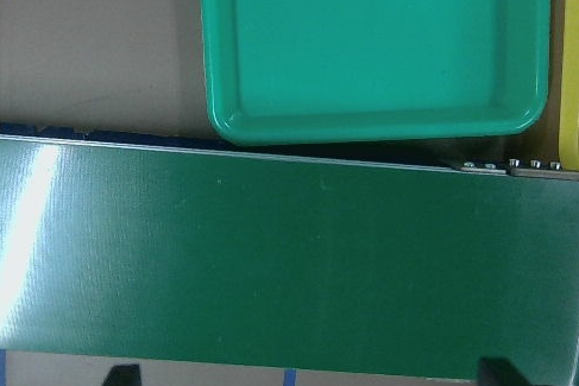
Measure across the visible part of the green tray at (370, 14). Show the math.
Actual size ≈ 25.0 cm
Edge pixels: (202, 16), (548, 16)
Size in pixels = 548 - 202 = 346 px
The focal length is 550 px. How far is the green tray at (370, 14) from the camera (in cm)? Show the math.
Depth = focal length · actual size / size in pixels = 550 · 25.0 / 346 = 39.7 cm
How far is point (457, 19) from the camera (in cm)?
42.2
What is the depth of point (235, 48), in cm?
42.2
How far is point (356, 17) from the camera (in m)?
0.421
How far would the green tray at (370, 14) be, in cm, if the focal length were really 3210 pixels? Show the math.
Depth = focal length · actual size / size in pixels = 3210 · 25.0 / 346 = 231.9 cm
